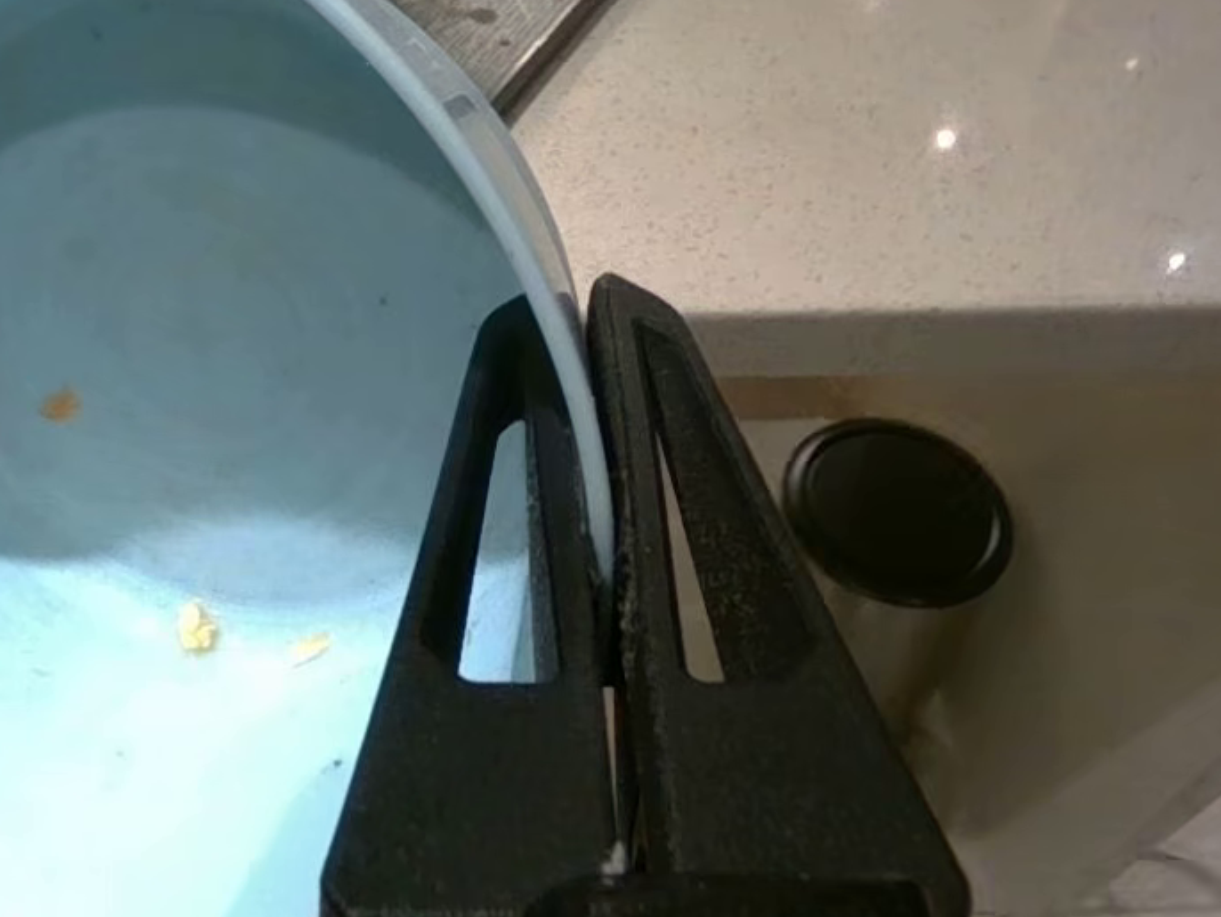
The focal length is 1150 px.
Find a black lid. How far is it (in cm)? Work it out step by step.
Location: (897, 510)
Edge pixels: (786, 476), (1010, 551)
Size in the image = √((1010 - 786)² + (551 - 476)²) = 236 px
Real size ≈ 20.0 cm
Depth = focal length · real size / size in the image = 1150 · 20.0 / 236 = 97.5 cm
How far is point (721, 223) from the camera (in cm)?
47.0
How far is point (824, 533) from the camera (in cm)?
100.0
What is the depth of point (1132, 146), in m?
0.51
